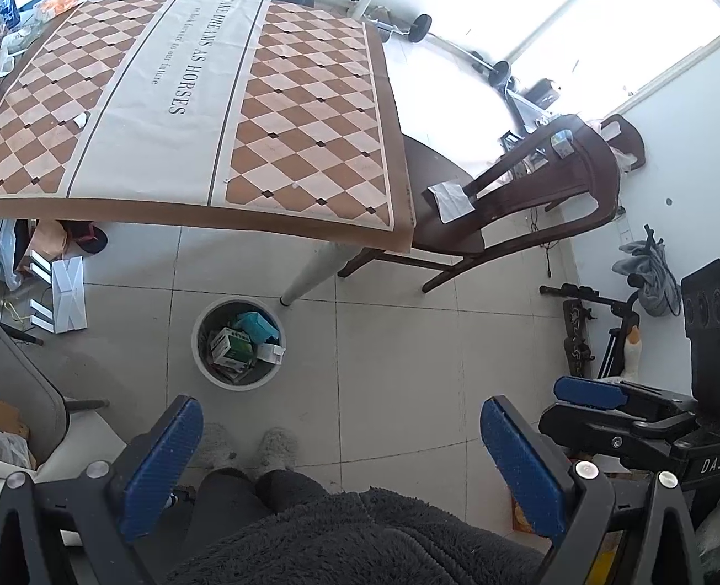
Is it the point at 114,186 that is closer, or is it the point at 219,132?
the point at 114,186

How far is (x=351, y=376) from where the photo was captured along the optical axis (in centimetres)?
123.7

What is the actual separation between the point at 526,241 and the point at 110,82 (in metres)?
1.140

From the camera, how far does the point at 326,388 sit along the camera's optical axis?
118.5 centimetres

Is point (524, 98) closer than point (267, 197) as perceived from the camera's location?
No

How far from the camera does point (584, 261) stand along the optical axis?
1.894 meters

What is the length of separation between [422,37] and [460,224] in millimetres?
2146

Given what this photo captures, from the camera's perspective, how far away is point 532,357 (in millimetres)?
1695

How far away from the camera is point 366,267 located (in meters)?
1.383

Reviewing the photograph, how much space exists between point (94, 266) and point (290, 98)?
94.7cm

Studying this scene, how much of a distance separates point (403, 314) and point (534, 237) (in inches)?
25.51

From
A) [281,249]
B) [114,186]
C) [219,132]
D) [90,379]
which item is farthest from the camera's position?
[281,249]

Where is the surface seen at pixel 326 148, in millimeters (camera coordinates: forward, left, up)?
(546, 56, 251)

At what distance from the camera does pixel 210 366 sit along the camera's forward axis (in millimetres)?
890

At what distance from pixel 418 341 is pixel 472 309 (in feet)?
1.208

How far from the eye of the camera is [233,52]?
0.528 meters

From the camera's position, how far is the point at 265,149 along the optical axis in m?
0.495

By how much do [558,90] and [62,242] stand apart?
4144 mm

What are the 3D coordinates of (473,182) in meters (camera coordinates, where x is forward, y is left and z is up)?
(1.213, -0.445, 0.428)

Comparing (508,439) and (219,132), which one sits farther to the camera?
(219,132)

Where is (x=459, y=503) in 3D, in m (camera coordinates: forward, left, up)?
(1.272, -0.470, -0.955)

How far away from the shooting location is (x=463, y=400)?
1.422 meters

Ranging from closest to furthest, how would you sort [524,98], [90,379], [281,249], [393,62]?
[90,379], [281,249], [393,62], [524,98]
